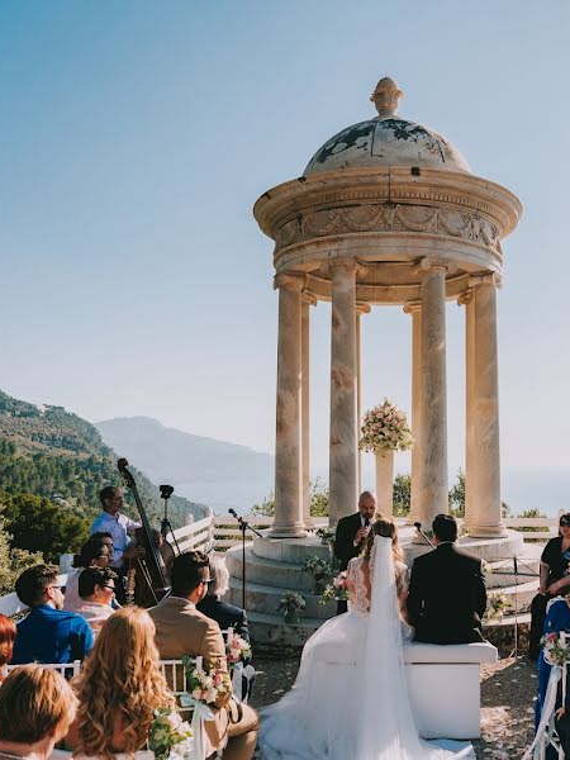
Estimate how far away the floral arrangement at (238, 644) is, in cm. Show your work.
Edge pixels: (234, 632), (234, 663)
Actual size ≈ 31.7 cm
Size in pixels = 663 − 632 = 31 px
Focal length ≈ 660 px
Depth = focal length × actual size ÷ size in pixels = 660 × 31.7 ÷ 31 = 674.9 cm
